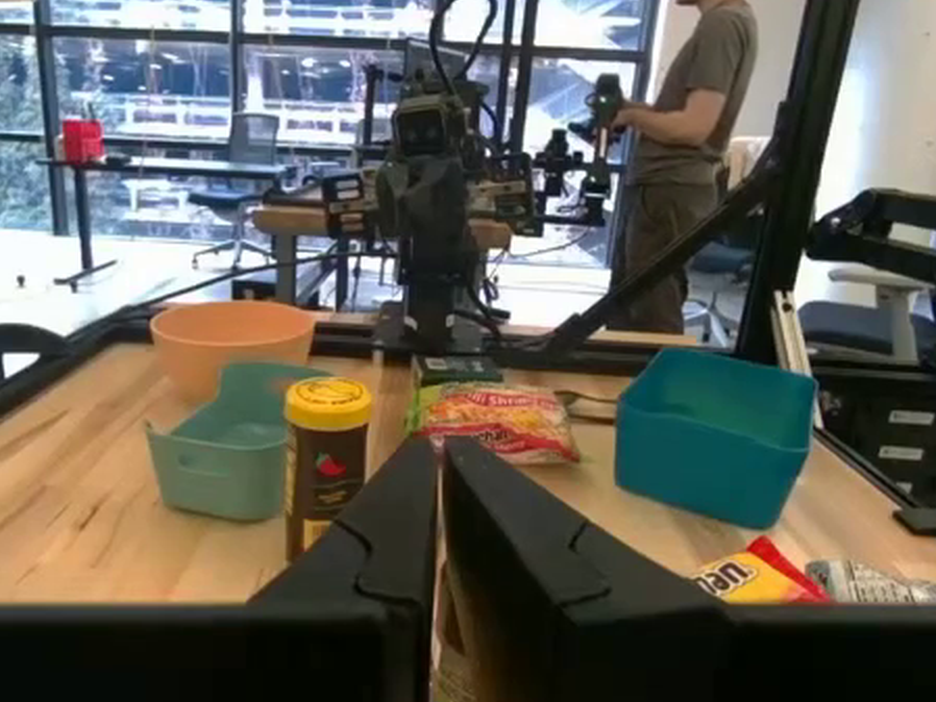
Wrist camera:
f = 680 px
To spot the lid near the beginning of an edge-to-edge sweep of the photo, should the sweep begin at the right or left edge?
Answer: Left
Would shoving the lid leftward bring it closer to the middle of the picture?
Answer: No
